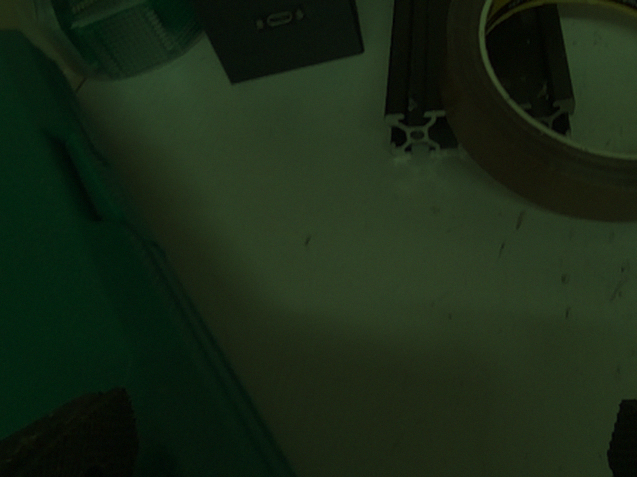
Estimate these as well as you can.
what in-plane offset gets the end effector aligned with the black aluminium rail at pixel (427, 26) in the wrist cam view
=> Right 0.017m, then up 0.052m
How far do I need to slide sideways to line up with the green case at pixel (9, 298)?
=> Left 0.093m
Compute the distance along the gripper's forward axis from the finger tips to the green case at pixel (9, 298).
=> ~0.046m
